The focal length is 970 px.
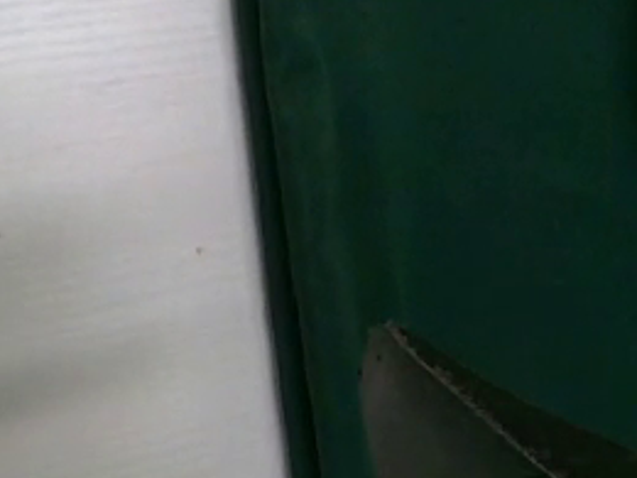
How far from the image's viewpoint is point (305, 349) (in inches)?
11.73

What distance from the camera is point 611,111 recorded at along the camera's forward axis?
1.105 ft

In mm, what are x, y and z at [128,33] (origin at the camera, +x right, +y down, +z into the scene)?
(-53, -58, 267)

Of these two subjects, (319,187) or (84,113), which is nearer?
(84,113)

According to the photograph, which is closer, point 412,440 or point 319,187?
point 412,440

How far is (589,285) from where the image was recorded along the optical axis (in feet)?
1.131

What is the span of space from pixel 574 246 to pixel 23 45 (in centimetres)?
19.2

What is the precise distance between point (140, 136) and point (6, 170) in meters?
0.040

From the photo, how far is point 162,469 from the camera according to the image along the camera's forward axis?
0.296 m

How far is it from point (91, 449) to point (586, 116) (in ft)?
0.626

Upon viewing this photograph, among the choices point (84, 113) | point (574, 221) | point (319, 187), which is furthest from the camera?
point (574, 221)

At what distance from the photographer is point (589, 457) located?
97 mm

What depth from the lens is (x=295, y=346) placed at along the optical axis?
30.5cm

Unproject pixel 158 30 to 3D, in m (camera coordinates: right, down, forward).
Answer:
(-0.046, -0.059, 0.271)

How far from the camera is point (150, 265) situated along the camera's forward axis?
28.2 centimetres

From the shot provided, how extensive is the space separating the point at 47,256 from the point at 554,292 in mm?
170

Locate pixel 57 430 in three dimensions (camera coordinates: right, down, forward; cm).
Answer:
(-7.7, 5.7, 27.8)

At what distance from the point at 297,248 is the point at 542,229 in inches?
3.44

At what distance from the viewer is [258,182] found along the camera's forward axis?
11.51 inches

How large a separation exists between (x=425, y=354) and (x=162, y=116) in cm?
16.5

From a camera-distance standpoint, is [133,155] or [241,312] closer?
[133,155]

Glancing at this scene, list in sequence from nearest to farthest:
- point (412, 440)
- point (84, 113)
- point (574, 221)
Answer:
point (412, 440) < point (84, 113) < point (574, 221)

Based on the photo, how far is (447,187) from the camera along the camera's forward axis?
0.314 m
